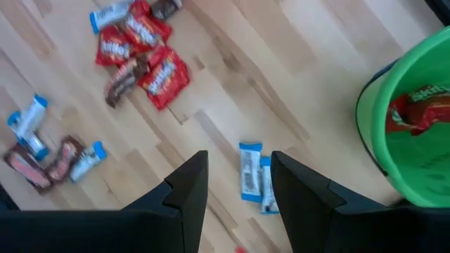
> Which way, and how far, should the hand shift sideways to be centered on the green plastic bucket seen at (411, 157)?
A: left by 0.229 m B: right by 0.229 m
B
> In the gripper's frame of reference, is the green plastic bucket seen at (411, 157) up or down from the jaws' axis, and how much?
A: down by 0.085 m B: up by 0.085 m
A
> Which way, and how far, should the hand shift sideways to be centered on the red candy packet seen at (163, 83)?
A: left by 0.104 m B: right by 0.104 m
A
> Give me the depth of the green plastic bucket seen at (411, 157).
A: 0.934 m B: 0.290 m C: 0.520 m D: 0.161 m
B
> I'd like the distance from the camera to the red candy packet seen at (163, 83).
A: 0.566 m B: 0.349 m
B
